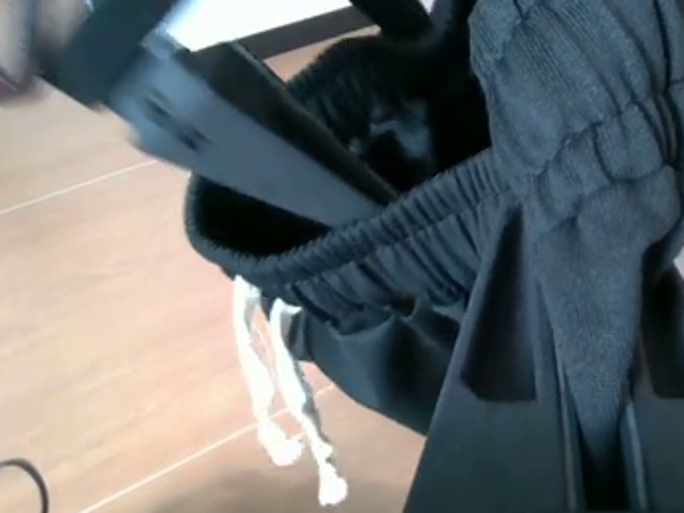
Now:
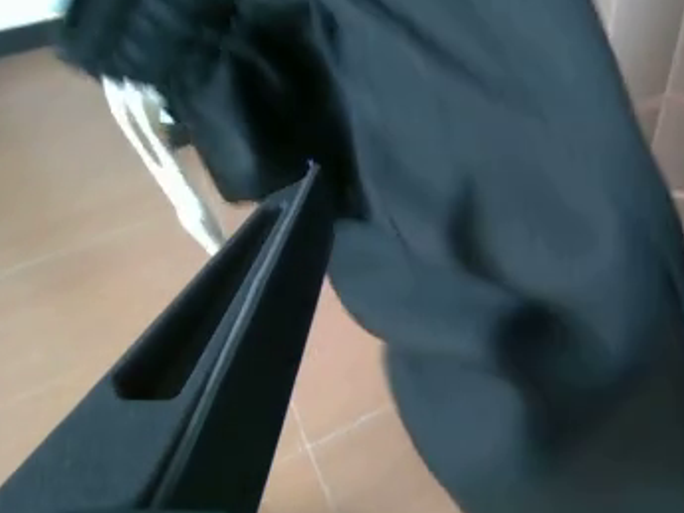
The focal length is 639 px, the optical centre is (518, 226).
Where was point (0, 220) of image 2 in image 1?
out of view
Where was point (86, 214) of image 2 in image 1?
[43, 166]
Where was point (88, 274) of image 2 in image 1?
[49, 229]
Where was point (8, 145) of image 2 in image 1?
out of view
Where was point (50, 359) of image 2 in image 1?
[14, 319]
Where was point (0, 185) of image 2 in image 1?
out of view
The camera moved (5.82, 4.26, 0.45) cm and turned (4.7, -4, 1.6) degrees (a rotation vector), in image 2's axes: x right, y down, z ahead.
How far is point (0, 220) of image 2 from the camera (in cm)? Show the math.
In image 1: out of view, so can't triangulate
Estimated depth ≈ 162.9 cm
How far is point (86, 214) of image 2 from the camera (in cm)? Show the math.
In image 1: (43, 166)
Lens distortion: too large to triangulate
Estimated depth ≈ 166.7 cm
